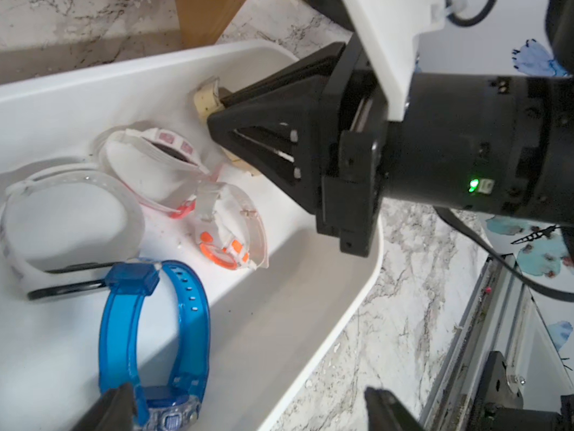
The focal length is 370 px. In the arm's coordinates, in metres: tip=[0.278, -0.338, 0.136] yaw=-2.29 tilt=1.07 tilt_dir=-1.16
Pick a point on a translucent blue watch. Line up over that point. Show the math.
Translucent blue watch: pixel (167, 404)
Where the gripper would land: (130, 398)
Gap right in the image ~ 0.019 m
Gap up in the image ~ -0.003 m
Image right, in the arm's axes = (cos(yaw), sin(yaw)) = (cos(-2.29), sin(-2.29)) = (-0.659, -0.752)
Image up, in the arm's axes = (-sin(yaw), cos(yaw)) = (0.752, -0.659)
Move = gap right * image right + gap up * image up = 0.019 * (-0.659, -0.752) + (-0.003) * (0.752, -0.659) = (-0.015, -0.012) m
Target = tip + move = (0.278, -0.338) + (-0.015, -0.012) = (0.263, -0.350) m
Distance to move = sqrt((-0.015)**2 + (-0.012)**2) = 0.019 m
Lined up to begin with (within 0.02 m)? 0.019 < 0.02, so yes
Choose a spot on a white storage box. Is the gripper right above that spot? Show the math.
White storage box: pixel (0, 356)
Where the gripper would land: (130, 398)
Gap right in the image ~ -0.047 m
Gap up in the image ~ 0.014 m
Image right, in the arm's axes = (cos(yaw), sin(yaw)) = (cos(-2.29), sin(-2.29)) = (-0.659, -0.752)
Image up, in the arm's axes = (-sin(yaw), cos(yaw)) = (0.752, -0.659)
Move = gap right * image right + gap up * image up = -0.047 * (-0.659, -0.752) + 0.014 * (0.752, -0.659) = (0.042, 0.026) m
Target = tip + move = (0.278, -0.338) + (0.042, 0.026) = (0.320, -0.312) m
Distance to move = sqrt(0.042**2 + 0.026**2) = 0.049 m
Lined up (within 0.02 m)? 0.049 >= 0.02, so no
